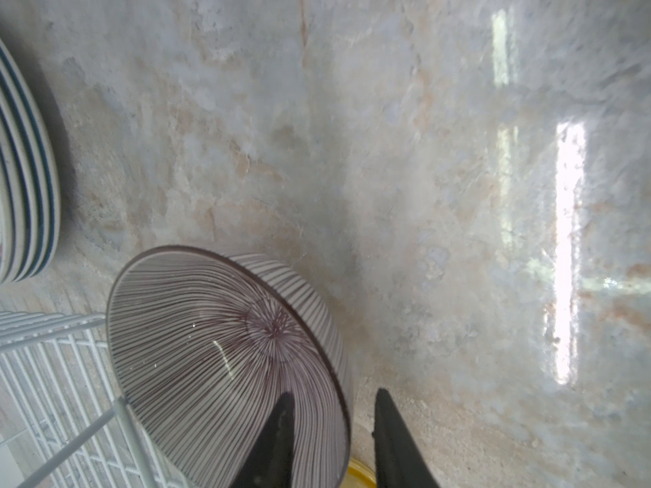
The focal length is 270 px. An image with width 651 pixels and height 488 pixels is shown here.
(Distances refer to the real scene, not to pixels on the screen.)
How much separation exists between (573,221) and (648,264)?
0.027 m

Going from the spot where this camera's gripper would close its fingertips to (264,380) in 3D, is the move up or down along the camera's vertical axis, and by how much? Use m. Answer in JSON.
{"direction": "down", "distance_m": 0.018}

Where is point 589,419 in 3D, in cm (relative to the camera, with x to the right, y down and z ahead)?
(11.1, 6.8, 11.1)

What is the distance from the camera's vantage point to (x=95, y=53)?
0.158 metres

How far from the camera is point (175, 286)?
0.126m

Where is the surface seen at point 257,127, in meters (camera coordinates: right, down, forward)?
(-0.033, -0.053, 0.134)

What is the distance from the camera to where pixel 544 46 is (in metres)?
0.090

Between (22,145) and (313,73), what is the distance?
17.0cm

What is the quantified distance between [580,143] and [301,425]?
156 millimetres

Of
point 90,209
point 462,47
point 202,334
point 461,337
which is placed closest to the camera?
point 462,47

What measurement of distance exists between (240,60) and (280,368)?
14.5 centimetres

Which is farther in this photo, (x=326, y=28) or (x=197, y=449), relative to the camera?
(x=197, y=449)

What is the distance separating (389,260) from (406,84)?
0.222ft

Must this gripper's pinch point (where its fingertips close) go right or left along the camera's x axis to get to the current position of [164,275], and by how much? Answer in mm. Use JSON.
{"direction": "left", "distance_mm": 69}

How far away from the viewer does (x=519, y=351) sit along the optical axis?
11.5cm

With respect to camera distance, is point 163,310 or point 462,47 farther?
point 163,310

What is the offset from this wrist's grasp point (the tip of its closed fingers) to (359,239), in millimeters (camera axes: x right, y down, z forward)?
(16, -55, 36)

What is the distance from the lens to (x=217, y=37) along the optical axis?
130 millimetres

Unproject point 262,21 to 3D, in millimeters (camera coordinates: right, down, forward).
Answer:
(-27, -90, 121)

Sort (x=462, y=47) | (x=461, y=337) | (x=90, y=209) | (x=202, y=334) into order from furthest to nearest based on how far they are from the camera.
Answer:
(x=90, y=209) → (x=202, y=334) → (x=461, y=337) → (x=462, y=47)

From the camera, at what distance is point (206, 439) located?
0.446ft

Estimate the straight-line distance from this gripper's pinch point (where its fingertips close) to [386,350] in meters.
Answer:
0.055

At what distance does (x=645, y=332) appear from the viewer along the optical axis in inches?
3.85

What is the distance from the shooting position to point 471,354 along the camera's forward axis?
12.3cm

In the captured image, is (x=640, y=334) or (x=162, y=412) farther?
(x=162, y=412)

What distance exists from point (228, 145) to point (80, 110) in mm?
111

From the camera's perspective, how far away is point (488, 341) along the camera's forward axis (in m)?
0.119
